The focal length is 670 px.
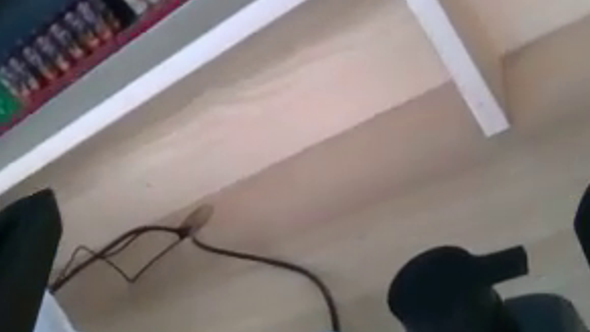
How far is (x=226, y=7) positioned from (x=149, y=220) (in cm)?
32.3

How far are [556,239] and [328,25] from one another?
0.269m

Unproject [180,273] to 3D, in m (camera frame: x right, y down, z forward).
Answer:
(-0.109, 0.103, 0.624)

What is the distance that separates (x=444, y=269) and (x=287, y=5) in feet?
0.967

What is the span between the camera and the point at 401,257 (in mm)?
442

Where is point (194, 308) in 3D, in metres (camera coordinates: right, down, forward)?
(-0.087, 0.123, 0.561)

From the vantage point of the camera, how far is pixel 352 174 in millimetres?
560

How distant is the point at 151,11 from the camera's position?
2016 mm

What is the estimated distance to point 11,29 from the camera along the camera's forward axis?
237.5 cm

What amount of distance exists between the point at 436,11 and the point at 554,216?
0.147 meters

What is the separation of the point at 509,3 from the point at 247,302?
30.2 centimetres

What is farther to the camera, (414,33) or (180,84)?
(180,84)

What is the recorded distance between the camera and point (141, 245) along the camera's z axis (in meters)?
0.721

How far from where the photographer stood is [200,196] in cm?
71.4

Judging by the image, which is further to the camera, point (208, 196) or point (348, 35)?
point (208, 196)

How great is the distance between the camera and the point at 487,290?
0.658ft

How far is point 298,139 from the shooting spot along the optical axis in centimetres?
64.2

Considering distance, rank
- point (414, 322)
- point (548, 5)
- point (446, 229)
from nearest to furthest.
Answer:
point (414, 322) → point (446, 229) → point (548, 5)

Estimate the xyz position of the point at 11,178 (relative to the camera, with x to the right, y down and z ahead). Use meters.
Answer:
(-0.262, 0.012, 0.609)

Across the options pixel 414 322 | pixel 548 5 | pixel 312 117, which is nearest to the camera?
pixel 414 322

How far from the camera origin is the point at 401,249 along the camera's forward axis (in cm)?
44.9

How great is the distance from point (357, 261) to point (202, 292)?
168 millimetres

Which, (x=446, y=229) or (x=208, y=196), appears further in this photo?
(x=208, y=196)
